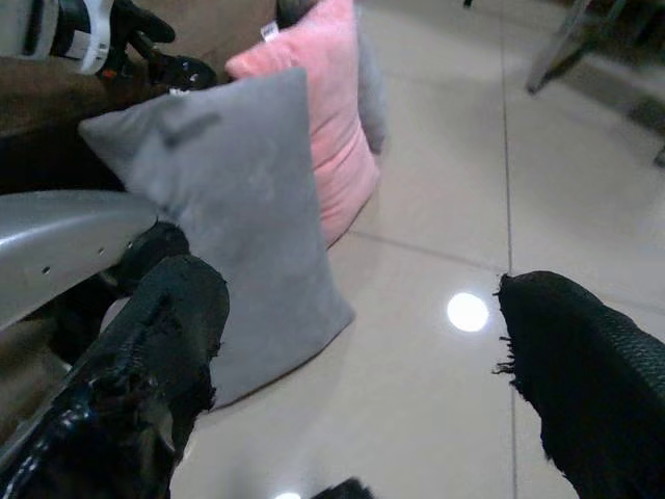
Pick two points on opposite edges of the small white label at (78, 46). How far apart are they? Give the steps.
Physical size ≈ 2.4 cm
Edges: (74, 58), (84, 32)
Size in pixels = √((84 - 74)² + (58 - 32)²) = 28 px
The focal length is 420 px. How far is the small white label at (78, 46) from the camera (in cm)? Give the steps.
Depth = focal length · physical size / size in pixels = 420 · 2.4 / 28 = 36.0 cm
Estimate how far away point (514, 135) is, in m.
1.020
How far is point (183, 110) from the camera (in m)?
0.420
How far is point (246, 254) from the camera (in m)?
0.503
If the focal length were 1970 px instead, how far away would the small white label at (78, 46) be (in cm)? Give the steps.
Depth = focal length · physical size / size in pixels = 1970 · 2.4 / 28 = 168.9 cm
